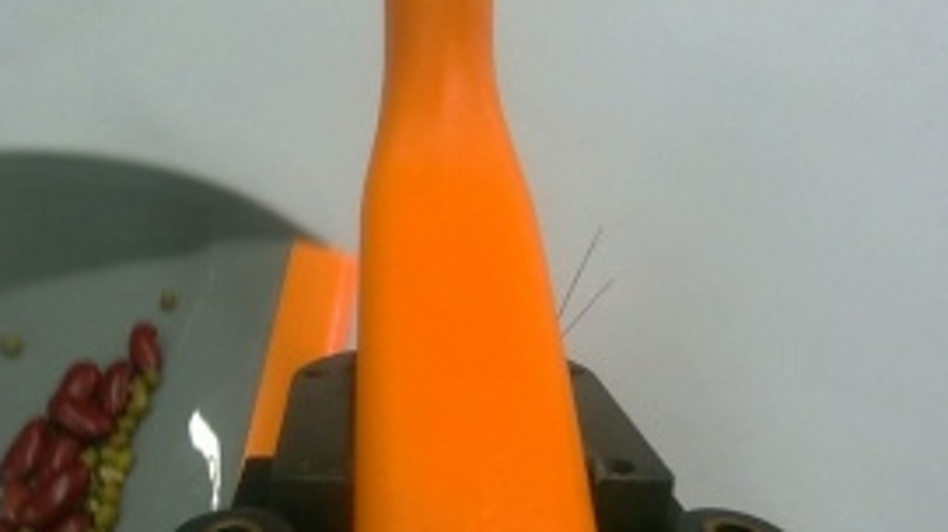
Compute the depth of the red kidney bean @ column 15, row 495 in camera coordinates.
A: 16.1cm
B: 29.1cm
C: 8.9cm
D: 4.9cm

A

